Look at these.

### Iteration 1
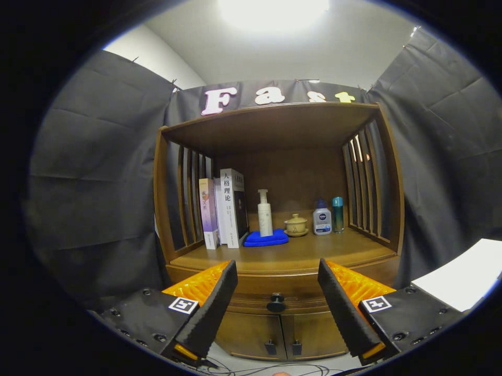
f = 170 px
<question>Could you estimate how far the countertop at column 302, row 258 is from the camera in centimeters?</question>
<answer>35.2 centimetres.</answer>

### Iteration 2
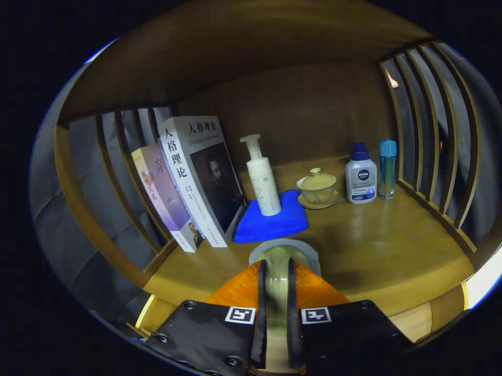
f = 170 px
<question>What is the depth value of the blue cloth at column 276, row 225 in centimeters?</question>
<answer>28.4 centimetres.</answer>
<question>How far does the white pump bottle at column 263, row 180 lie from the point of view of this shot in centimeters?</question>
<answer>30.8 centimetres.</answer>
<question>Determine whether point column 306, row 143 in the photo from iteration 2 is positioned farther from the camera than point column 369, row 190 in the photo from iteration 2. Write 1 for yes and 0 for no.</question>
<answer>1</answer>
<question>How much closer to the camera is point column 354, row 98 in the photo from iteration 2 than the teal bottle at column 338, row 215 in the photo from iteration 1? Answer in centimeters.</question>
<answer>23.3 centimetres.</answer>
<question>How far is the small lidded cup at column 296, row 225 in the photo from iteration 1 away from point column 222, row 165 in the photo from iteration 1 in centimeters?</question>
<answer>40.6 centimetres.</answer>
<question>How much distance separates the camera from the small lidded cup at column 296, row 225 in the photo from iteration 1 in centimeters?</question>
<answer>53.2 centimetres.</answer>
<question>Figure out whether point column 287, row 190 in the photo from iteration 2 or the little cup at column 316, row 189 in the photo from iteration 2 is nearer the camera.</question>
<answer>The little cup at column 316, row 189 in the photo from iteration 2.</answer>
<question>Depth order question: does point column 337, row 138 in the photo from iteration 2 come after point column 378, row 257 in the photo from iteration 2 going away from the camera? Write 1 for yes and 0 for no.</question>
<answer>1</answer>
